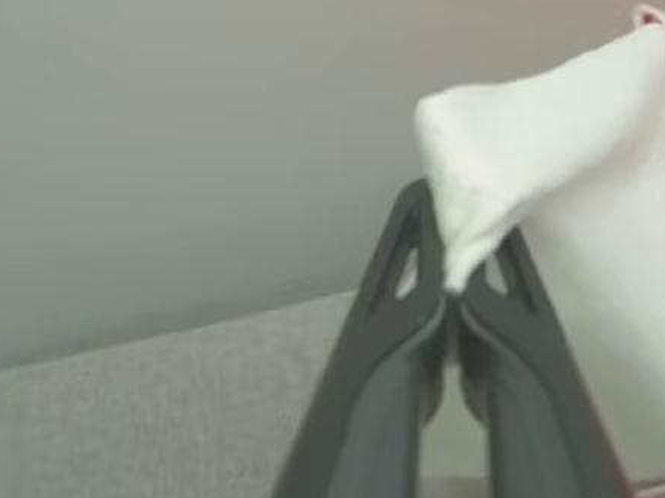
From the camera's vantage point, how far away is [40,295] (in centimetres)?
57.0

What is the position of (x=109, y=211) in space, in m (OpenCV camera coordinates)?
(-0.150, -0.028, 0.523)

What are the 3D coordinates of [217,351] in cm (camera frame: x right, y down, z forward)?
(-4.4, 4.0, 30.8)

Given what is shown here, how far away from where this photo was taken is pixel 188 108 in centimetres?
47.5

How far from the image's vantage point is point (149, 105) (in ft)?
1.543

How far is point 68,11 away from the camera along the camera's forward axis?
0.424 meters

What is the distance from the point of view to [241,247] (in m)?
0.560

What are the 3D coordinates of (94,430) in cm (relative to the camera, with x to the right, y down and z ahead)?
(-8.3, 6.3, 28.2)

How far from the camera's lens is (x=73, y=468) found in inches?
10.56

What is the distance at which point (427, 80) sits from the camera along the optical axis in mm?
478

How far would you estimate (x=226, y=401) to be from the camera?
0.926 feet

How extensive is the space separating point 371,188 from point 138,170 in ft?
0.523

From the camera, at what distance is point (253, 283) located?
0.585 meters
